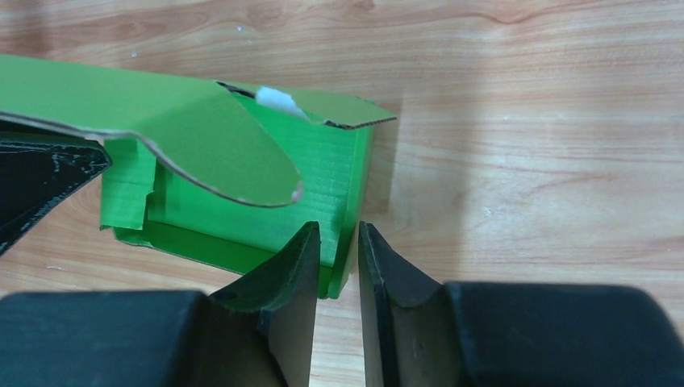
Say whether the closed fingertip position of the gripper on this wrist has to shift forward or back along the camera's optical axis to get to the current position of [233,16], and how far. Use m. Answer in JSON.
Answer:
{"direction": "forward", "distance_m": 0.022}

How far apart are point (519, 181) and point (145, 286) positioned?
0.21m

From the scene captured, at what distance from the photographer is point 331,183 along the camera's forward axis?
0.16 m

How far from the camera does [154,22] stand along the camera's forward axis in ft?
0.61

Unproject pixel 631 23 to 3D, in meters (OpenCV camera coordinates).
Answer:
(0.105, -0.060, 0.124)

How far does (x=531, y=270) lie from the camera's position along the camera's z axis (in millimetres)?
142

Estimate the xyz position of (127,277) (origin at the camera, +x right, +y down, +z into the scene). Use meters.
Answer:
(-0.130, 0.053, 0.211)

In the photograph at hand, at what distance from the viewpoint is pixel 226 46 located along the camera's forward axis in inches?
6.87

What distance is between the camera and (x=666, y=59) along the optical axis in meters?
0.12

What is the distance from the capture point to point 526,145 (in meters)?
0.14

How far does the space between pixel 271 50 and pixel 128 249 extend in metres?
0.15

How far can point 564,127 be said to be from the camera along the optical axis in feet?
0.44

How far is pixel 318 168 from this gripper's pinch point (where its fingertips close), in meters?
0.03

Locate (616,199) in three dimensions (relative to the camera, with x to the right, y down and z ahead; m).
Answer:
(0.106, 0.003, 0.130)

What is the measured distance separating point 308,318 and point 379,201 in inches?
2.73

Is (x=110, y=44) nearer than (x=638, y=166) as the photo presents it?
No

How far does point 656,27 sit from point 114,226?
24.6 centimetres

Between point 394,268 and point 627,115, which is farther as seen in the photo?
point 627,115

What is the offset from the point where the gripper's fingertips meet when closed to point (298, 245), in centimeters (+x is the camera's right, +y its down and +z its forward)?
(-0.7, 0.0, -3.5)

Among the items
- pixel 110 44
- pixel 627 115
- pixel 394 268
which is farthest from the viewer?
pixel 110 44

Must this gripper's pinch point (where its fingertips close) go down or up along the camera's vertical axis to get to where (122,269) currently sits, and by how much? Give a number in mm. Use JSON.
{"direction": "down", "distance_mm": 30}

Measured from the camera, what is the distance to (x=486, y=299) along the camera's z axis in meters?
0.03

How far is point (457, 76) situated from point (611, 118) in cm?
5.8

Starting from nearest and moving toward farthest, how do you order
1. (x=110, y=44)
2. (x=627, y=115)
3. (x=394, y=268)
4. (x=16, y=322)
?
(x=16, y=322)
(x=394, y=268)
(x=627, y=115)
(x=110, y=44)

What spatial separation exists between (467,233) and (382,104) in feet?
0.22

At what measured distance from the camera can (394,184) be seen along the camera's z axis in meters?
0.15

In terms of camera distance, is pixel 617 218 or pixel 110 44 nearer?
pixel 617 218
